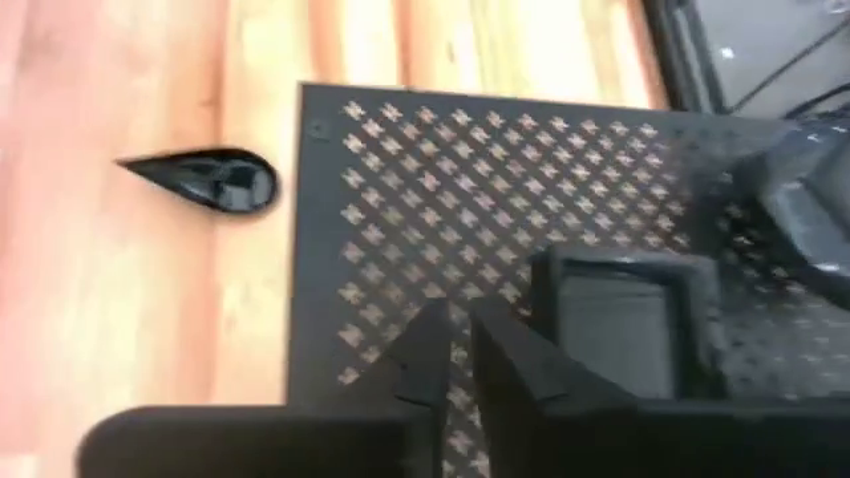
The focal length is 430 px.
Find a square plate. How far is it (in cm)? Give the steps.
Location: (624, 325)
Edge pixels: (533, 316), (719, 328)
Apparent size = √((719 - 533)² + (328 - 316)²) = 186 px
Real size ≈ 6.6 cm
Distance from the camera = focal length × real size / apparent size = 430 × 6.6 / 186 = 15.3 cm
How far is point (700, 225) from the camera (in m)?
0.20
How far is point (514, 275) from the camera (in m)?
0.18
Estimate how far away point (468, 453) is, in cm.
15.6
